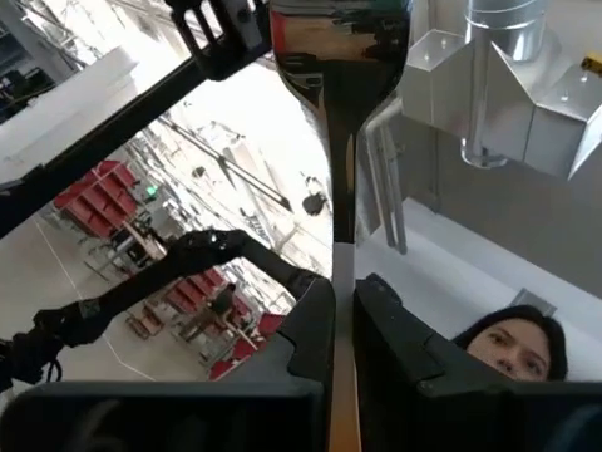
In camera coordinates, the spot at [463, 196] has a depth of 277.0 cm.
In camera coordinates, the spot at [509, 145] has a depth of 180.2 cm.
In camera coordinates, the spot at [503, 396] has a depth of 3.7 cm.
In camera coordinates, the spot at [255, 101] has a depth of 383.3 cm.
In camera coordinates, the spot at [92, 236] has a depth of 509.7 cm.
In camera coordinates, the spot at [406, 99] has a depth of 209.0 cm.
